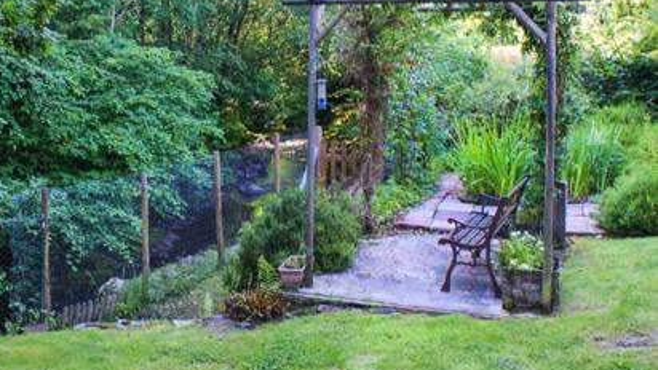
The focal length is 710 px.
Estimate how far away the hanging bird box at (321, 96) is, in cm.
593.4
